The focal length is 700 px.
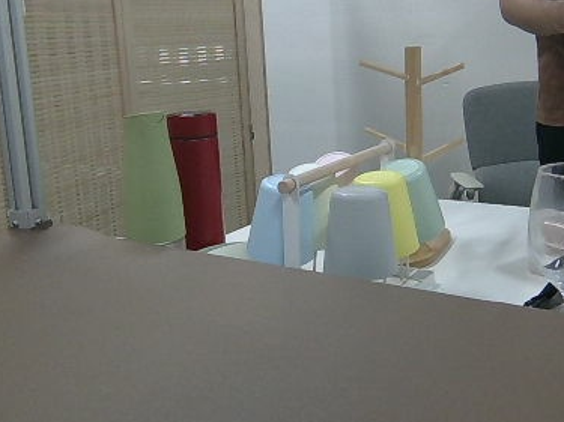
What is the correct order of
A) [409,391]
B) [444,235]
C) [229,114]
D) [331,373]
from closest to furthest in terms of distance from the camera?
1. [409,391]
2. [331,373]
3. [444,235]
4. [229,114]

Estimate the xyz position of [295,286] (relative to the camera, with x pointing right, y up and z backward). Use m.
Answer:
(0.012, -0.064, -0.605)

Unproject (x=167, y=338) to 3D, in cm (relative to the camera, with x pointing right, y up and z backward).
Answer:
(-8.3, -9.3, -52.2)

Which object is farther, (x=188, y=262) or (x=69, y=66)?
(x=69, y=66)

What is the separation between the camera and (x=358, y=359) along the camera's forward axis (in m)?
0.47

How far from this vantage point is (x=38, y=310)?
1.934 ft

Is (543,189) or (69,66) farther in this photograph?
(69,66)

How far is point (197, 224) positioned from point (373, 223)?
0.930ft

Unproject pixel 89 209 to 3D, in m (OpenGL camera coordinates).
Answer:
(-0.427, 0.004, -1.571)

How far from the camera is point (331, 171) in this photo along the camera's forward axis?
75.5 centimetres

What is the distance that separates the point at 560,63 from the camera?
1363 mm

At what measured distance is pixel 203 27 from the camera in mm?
1822

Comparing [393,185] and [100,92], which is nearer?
[393,185]

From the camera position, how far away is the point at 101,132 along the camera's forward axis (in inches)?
62.59

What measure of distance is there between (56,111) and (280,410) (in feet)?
3.84

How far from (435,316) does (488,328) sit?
42mm

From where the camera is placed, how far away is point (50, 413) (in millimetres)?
429

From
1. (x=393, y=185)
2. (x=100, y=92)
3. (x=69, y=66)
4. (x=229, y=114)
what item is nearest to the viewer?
(x=393, y=185)

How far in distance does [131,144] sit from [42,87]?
694 millimetres

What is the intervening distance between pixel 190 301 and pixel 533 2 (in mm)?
1017

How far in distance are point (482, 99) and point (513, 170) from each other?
0.773ft

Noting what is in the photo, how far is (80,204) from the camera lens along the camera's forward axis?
154.1cm

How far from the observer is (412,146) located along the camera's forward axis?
1.04 m
